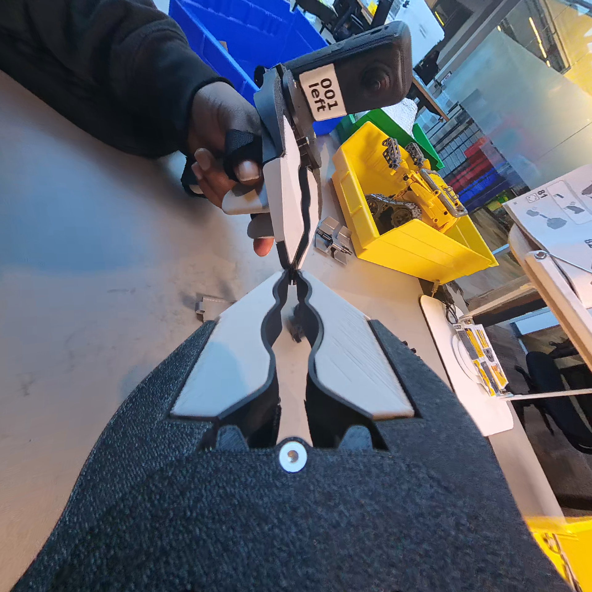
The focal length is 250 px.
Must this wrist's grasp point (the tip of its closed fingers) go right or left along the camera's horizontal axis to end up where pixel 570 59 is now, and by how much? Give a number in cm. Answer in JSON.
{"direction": "right", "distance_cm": 382.2}

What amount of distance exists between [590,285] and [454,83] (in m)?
6.410

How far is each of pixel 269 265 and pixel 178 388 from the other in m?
0.212

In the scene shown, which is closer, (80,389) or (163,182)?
(80,389)

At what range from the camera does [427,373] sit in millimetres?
75

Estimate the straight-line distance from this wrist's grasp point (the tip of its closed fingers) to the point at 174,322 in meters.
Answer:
0.105

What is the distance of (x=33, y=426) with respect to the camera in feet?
0.414

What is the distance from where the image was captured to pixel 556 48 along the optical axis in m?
3.592

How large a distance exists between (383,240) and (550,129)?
16.595ft

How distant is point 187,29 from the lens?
33.4cm

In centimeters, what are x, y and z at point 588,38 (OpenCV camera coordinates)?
(394.0, -347.1, 334.3)

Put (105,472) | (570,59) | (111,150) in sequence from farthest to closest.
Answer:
(570,59), (111,150), (105,472)

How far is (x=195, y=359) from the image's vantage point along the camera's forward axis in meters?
0.078

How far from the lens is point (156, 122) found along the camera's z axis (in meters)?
0.244

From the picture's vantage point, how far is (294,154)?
0.169m

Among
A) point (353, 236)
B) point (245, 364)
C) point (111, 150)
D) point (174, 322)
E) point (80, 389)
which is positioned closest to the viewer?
point (245, 364)

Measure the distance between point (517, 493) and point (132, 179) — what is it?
0.597 meters

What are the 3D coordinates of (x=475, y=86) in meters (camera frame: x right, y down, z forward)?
(3.119, -3.627, 4.306)

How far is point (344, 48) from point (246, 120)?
86 mm

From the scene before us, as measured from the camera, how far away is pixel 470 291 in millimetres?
2765

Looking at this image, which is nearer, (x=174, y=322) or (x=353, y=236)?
(x=174, y=322)

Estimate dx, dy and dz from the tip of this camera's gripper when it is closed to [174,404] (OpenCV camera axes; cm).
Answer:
(-3.2, 4.3, -8.7)

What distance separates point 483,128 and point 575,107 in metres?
1.072

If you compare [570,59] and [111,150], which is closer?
[111,150]

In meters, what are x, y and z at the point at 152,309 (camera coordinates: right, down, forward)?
(-0.106, 0.010, 0.184)

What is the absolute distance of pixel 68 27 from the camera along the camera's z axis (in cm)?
19.6

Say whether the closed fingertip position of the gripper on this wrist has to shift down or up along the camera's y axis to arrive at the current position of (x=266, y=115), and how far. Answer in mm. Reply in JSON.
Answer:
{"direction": "up", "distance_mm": 98}
